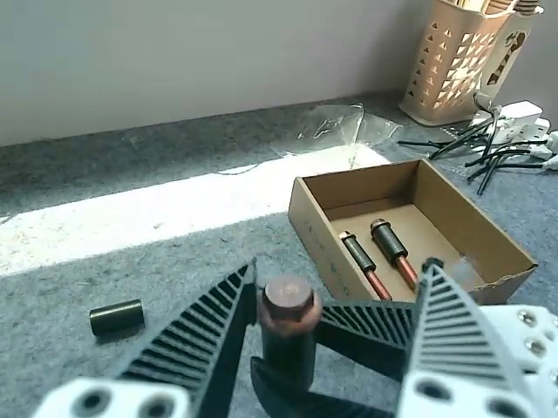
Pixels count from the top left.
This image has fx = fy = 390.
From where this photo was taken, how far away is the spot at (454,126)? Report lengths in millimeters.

594 millimetres

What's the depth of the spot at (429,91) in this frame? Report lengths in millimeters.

560 millimetres

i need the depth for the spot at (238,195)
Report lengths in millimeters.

414 millimetres

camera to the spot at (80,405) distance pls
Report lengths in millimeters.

71 millimetres

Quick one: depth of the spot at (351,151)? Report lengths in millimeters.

503 millimetres

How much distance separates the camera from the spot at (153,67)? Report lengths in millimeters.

453 millimetres

